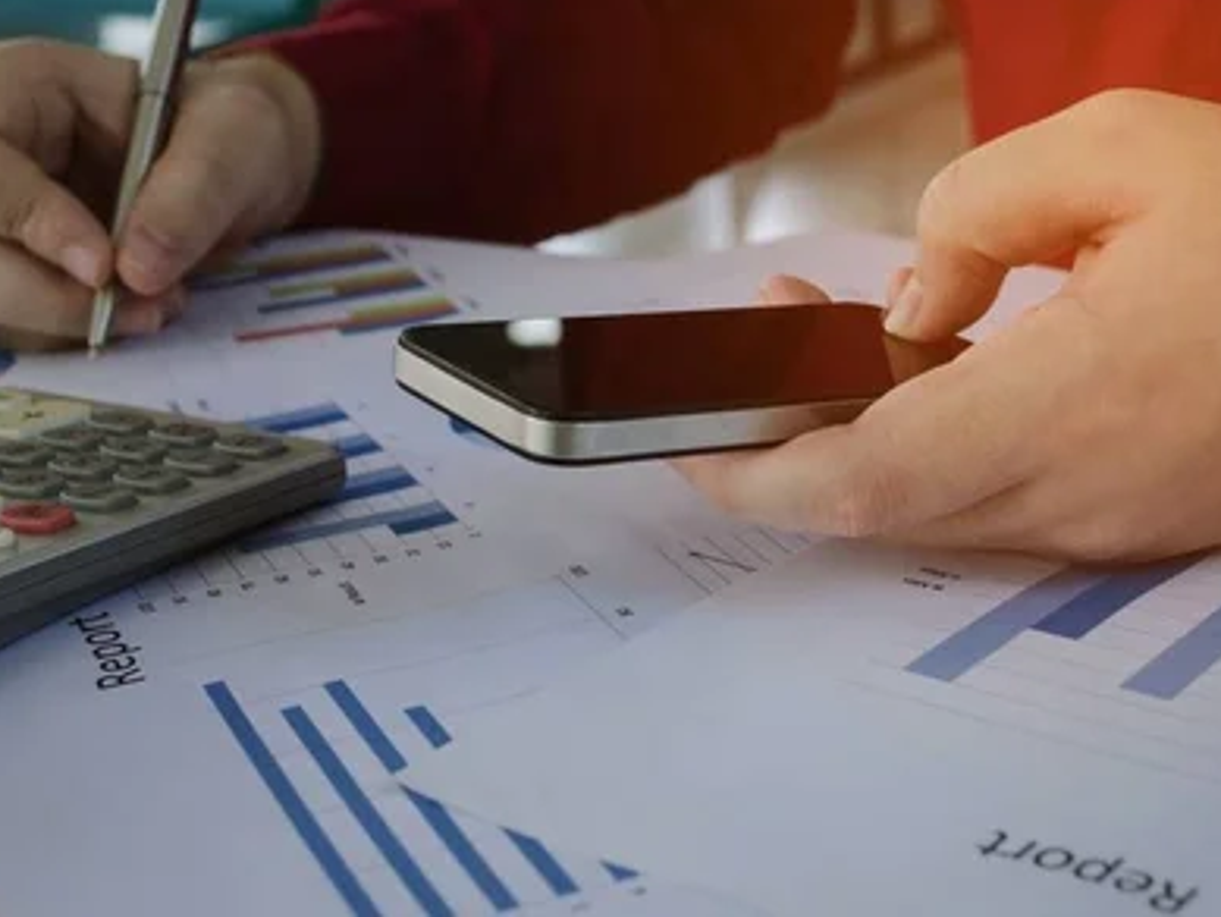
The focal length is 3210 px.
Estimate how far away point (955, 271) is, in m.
0.565
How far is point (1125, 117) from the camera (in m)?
0.543
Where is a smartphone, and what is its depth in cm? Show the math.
Pixel: (660, 378)
Opposite edges: (403, 384), (962, 347)
Span in the image = √((962 - 403)² + (384 - 347)²) = 560 px
Actual span ≈ 9.5 cm
Depth = focal length × actual span / span in the image = 3210 × 9.5 / 560 = 54.5 cm
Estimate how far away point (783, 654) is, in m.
0.509
